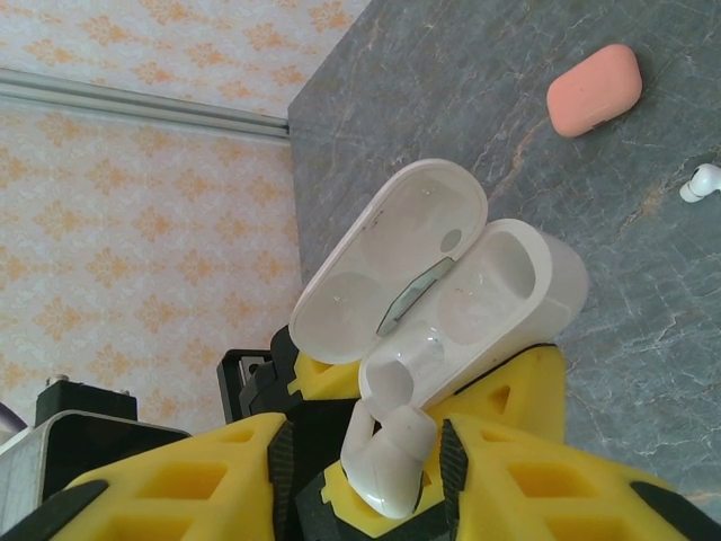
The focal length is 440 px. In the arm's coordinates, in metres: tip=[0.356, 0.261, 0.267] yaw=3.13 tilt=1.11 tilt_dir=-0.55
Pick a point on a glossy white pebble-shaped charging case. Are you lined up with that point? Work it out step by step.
Glossy white pebble-shaped charging case: pixel (500, 282)
Spot straight below the gripper: (375, 430)
Gap right in the image ≈ 0.014 m
Gap up in the image ≈ 0.032 m
Image right, in the arm's axes = (cos(yaw), sin(yaw)) = (cos(3.13), sin(3.13)) = (-1.000, 0.012)
Image up, in the arm's axes = (-sin(yaw), cos(yaw)) = (-0.012, -1.000)
Move = gap right · image right + gap up · image up = 0.014 · (-1.000, 0.012) + 0.032 · (-0.012, -1.000) = (-0.014, -0.032) m
Target = tip + move = (0.356, 0.261) + (-0.014, -0.032) = (0.342, 0.229) m
Length of the move = √((-0.014)² + (-0.032)²) = 0.035 m
Lined up (within 0.02 m)? 0.035 ≥ 0.02, so no
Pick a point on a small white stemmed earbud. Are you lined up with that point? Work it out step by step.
Small white stemmed earbud: pixel (390, 471)
Spot straight below the gripper: (375, 430)
Gap right in the image ≈ 0.005 m
Gap up in the image ≈ -0.007 m
Image right, in the arm's axes = (cos(yaw), sin(yaw)) = (cos(3.13), sin(3.13)) = (-1.000, 0.012)
Image up, in the arm's axes = (-sin(yaw), cos(yaw)) = (-0.012, -1.000)
Move = gap right · image right + gap up · image up = 0.005 · (-1.000, 0.012) + (-0.007) · (-0.012, -1.000) = (-0.005, 0.007) m
Target = tip + move = (0.356, 0.261) + (-0.005, 0.007) = (0.351, 0.268) m
Length of the move = √((-0.005)² + 0.007²) = 0.009 m
Lined up (within 0.02 m)? 0.009 < 0.02, so yes
